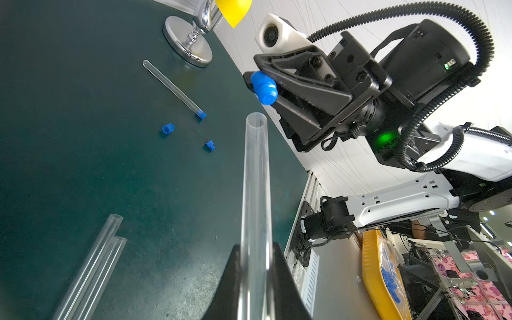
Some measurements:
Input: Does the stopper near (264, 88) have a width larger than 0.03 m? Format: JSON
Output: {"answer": false}
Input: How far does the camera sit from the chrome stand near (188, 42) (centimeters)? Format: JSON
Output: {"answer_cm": 50.4}
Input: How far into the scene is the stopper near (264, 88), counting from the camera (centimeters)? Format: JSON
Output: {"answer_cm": 12.8}
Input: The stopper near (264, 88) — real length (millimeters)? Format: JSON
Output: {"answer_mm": 26}
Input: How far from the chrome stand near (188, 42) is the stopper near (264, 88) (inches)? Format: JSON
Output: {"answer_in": 19.3}
